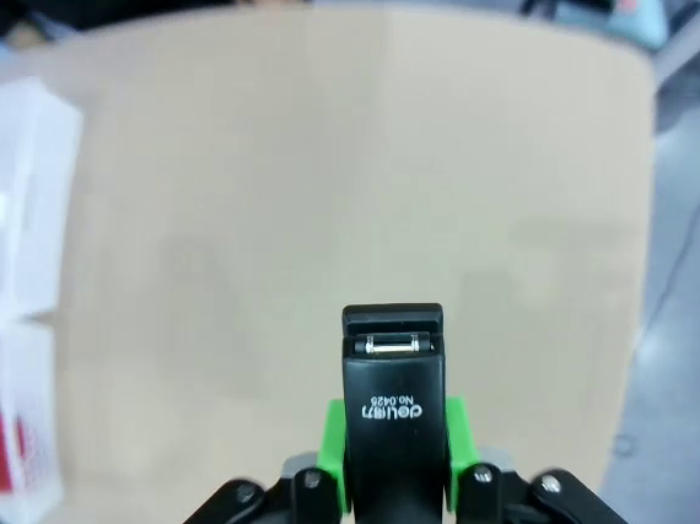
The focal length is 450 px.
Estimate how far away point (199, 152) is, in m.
0.320
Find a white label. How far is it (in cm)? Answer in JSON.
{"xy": [386, 408], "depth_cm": 11.3}
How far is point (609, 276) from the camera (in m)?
0.304
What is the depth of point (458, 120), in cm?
30.4
